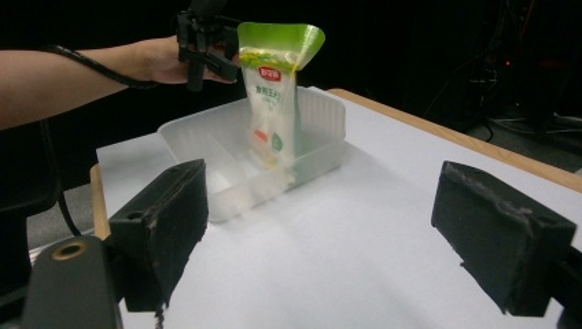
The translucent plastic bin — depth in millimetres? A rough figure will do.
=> 438 mm
